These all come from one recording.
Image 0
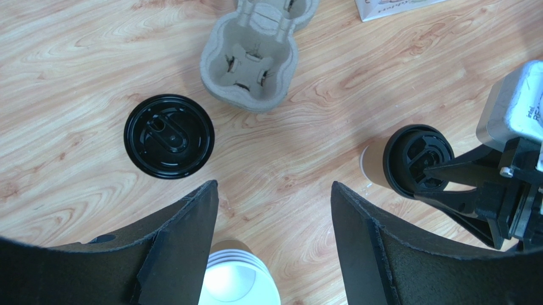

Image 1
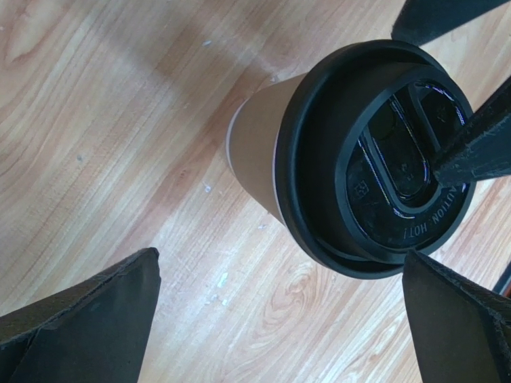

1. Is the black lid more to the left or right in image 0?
left
